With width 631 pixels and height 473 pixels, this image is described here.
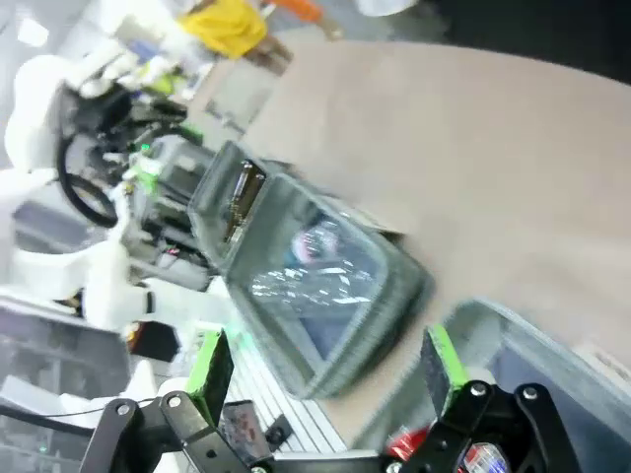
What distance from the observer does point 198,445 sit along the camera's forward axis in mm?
77

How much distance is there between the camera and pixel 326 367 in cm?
39.4

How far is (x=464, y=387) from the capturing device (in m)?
0.099

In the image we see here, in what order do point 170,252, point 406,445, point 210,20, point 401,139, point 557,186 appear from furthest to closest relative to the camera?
point 170,252
point 210,20
point 401,139
point 557,186
point 406,445

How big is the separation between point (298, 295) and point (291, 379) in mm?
123

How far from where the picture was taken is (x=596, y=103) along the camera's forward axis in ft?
1.071

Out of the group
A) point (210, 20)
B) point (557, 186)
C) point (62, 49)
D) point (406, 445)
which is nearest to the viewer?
point (406, 445)

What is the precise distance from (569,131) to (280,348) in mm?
488

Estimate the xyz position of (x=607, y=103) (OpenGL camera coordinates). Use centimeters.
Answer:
(36.2, 17.4, -31.4)

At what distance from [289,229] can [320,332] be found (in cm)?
19.8

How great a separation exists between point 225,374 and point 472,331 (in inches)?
11.73

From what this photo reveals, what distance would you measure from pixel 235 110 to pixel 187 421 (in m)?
2.287

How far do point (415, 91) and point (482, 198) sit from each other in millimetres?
256

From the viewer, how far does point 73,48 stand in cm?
382.4

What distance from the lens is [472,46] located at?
517 mm

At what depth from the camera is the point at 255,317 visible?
54.5 centimetres

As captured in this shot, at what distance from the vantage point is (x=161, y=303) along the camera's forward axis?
851mm

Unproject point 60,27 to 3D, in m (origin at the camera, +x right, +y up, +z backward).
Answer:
(-3.329, 2.816, -3.161)

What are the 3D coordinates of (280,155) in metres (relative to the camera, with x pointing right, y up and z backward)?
(-0.082, 0.199, -0.789)

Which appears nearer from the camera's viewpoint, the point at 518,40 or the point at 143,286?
the point at 518,40

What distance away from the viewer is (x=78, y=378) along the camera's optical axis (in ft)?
8.511

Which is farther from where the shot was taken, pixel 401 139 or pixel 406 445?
pixel 401 139

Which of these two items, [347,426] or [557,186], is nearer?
[557,186]
